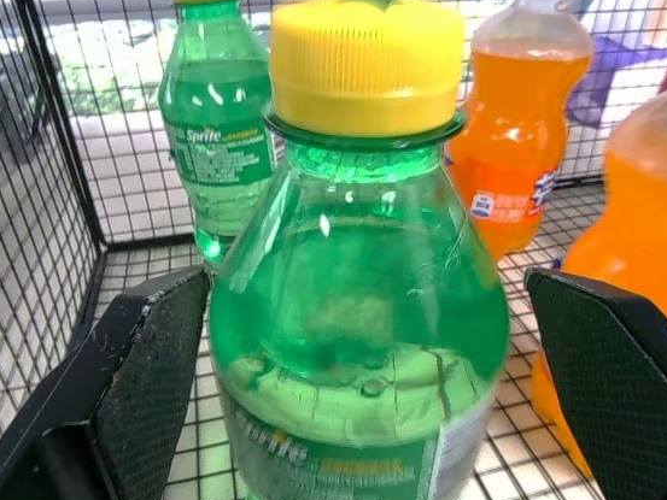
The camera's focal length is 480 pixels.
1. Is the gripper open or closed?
It is open.
2. Which of these is closer to the viewer: the bottle at (363, 330) or pixel (520, 218)?
bottle at (363, 330)
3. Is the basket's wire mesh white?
No, the wire mesh is black.
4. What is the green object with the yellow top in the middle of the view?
A Sprite bottle.
